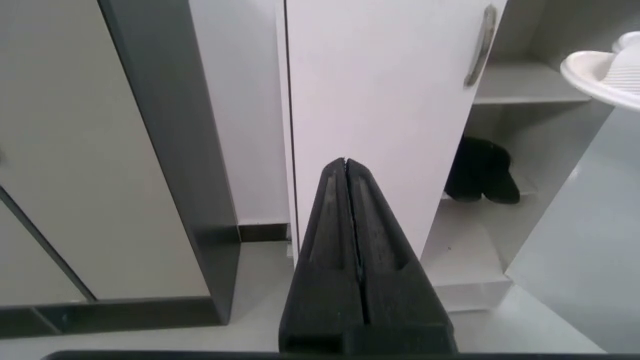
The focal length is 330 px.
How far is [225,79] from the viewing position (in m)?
0.65

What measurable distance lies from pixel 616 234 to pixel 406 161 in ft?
1.14

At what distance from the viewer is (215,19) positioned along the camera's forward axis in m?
0.58

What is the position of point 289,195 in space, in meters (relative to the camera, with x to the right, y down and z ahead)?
(-0.042, 0.017, 0.501)

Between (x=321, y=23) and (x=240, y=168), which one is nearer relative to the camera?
(x=321, y=23)

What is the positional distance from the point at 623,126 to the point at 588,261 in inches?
9.27

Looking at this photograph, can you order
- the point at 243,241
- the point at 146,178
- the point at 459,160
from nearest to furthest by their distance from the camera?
the point at 146,178 → the point at 459,160 → the point at 243,241

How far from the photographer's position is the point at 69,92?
0.38m

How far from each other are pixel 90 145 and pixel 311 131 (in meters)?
0.28

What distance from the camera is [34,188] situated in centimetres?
46.8

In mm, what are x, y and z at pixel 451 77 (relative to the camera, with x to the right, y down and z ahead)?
(161, -128, 395)

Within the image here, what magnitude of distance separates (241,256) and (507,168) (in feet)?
2.23

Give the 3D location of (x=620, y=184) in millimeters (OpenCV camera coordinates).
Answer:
(438, 0, 474)

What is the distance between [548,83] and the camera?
505 mm

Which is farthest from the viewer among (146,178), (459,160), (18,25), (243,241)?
(243,241)

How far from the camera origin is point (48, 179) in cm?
45.7

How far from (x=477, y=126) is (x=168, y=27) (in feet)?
2.09

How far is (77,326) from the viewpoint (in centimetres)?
75.2

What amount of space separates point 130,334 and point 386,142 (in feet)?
2.40

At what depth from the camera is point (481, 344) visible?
0.75 m

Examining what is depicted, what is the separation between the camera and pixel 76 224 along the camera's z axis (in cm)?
51.8

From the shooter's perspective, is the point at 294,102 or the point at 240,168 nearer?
the point at 294,102

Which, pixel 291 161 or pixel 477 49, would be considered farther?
pixel 291 161
